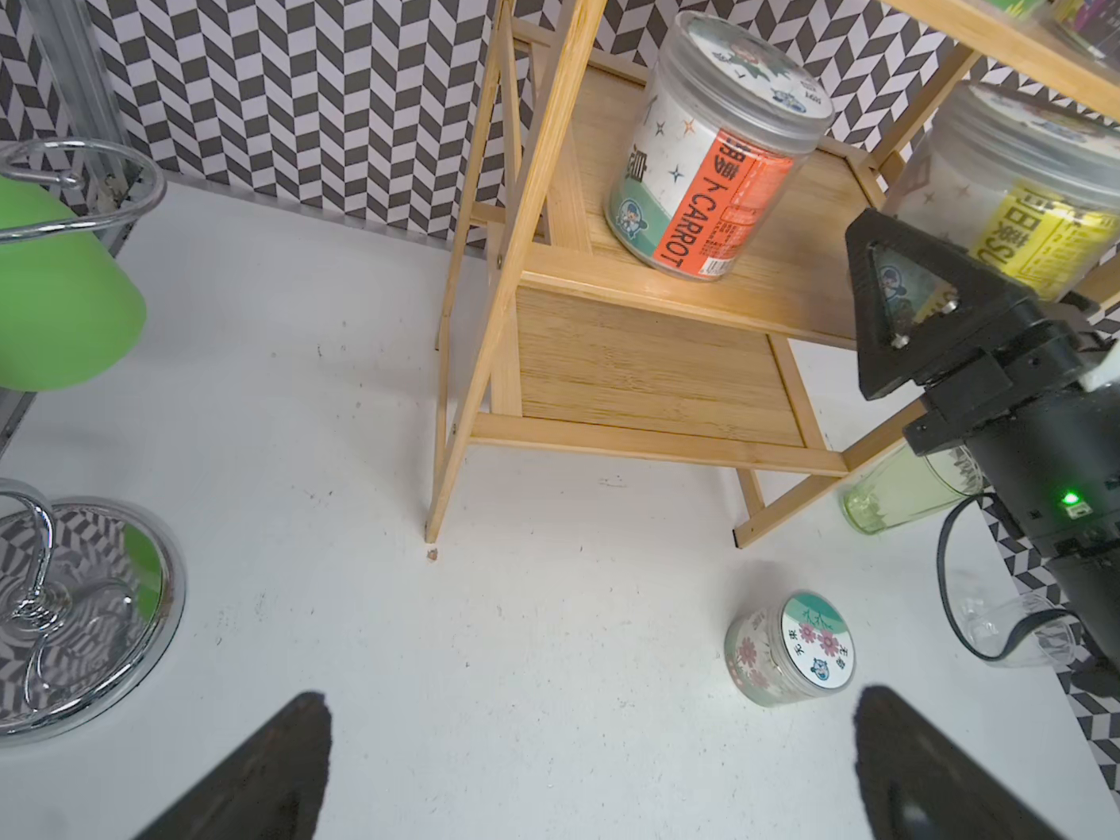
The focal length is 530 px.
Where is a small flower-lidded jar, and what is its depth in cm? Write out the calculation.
Pixel: (793, 650)
Opposite edges: (728, 671), (849, 631)
Apparent size = √((849 - 728)² + (671 - 631)²) = 127 px
Actual size ≈ 11.3 cm
Depth = focal length · actual size / apparent size = 530 · 11.3 / 127 = 47.2 cm
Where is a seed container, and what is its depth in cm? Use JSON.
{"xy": [1029, 191], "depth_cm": 22.8}
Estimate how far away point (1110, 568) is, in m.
0.194
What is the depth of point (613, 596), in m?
0.507
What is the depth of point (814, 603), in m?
0.483
